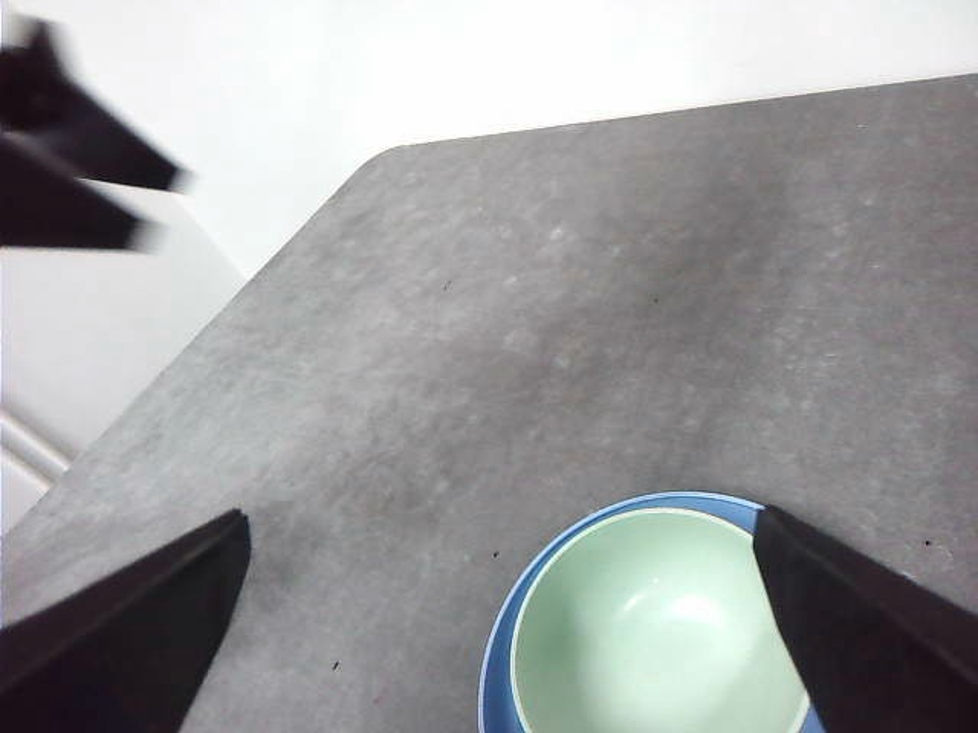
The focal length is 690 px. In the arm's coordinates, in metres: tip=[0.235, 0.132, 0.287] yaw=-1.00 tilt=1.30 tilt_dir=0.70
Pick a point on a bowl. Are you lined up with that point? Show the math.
Bowl: pixel (657, 626)
Going straight down, the gripper lands: below the image
Gap right in the image: about -0.028 m
Gap up in the image: about 0.125 m
Image right, in the arm's axes = (cos(yaw), sin(yaw)) = (cos(-1.00), sin(-1.00)) = (0.540, -0.841)
Image up, in the arm's axes = (-sin(yaw), cos(yaw)) = (0.841, 0.540)
Move = gap right * image right + gap up * image up = -0.028 * (0.540, -0.841) + 0.125 * (0.841, 0.540) = (0.090, 0.091) m
New position = tip + move = (0.235, 0.132) + (0.090, 0.091) = (0.325, 0.223) m
Length of the move = sqrt(0.090^2 + 0.091^2) = 0.128 m
Lined up (within 0.02 m)? 0.128 >= 0.02, so no
